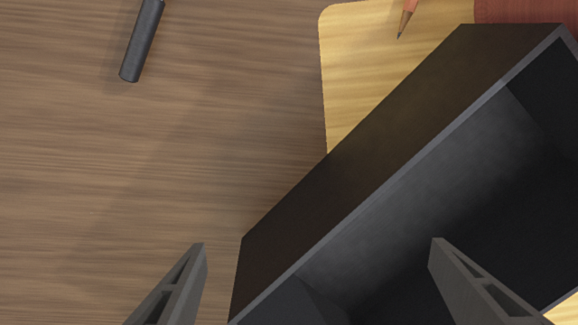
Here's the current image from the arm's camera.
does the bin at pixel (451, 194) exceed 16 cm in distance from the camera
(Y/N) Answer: Y
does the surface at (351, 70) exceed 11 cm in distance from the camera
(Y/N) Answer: Y
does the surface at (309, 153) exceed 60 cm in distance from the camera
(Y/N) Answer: N
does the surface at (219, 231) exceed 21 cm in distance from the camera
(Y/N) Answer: Y
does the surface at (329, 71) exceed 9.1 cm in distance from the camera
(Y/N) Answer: Y
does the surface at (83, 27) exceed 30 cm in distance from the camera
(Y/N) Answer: N
